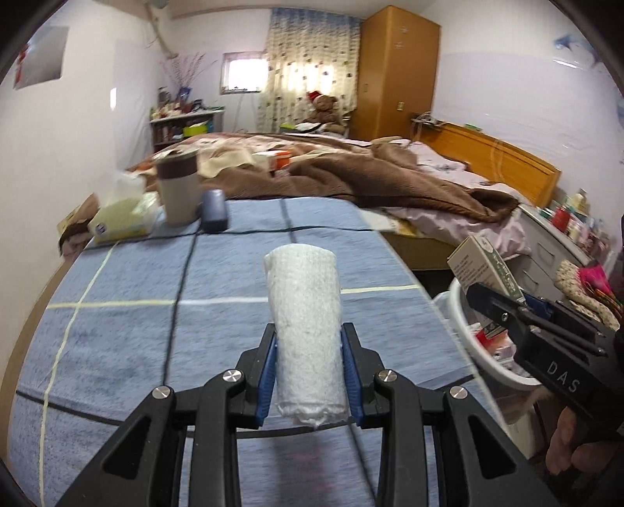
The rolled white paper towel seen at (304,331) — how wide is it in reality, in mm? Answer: Something like 31 mm.
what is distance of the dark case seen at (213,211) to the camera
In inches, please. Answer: The depth is 15.5 in.
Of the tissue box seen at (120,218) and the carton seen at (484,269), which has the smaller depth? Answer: The carton is nearer.
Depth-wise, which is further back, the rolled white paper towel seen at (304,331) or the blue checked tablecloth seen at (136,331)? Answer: Farther: the blue checked tablecloth
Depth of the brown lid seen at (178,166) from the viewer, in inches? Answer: Depth: 13.0 in.
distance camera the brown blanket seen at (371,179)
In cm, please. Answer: Close to 72.6 cm.
